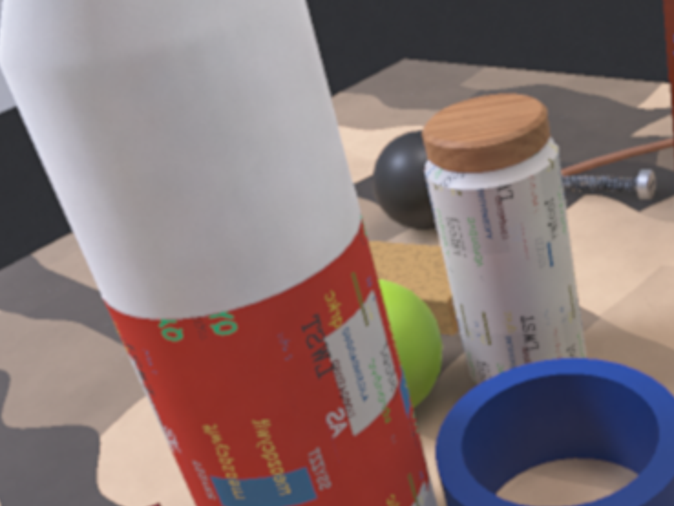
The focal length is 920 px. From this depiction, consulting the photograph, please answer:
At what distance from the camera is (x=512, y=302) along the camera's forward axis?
41.2 centimetres

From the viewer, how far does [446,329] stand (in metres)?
0.51

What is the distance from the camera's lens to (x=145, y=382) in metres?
0.31

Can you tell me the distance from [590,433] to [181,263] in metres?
0.21

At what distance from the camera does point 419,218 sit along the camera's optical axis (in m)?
0.60

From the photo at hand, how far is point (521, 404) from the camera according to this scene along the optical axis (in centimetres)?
38.6

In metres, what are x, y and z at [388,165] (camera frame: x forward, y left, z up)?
(0.595, -0.033, 0.056)

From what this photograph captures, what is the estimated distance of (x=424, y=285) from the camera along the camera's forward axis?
1.691ft

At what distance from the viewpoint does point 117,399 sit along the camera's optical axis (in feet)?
1.77

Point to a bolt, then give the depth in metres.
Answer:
(614, 185), 0.593 metres

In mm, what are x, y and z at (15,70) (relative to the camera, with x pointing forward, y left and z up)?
(254, 84, 48)

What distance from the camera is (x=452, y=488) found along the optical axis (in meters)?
0.34
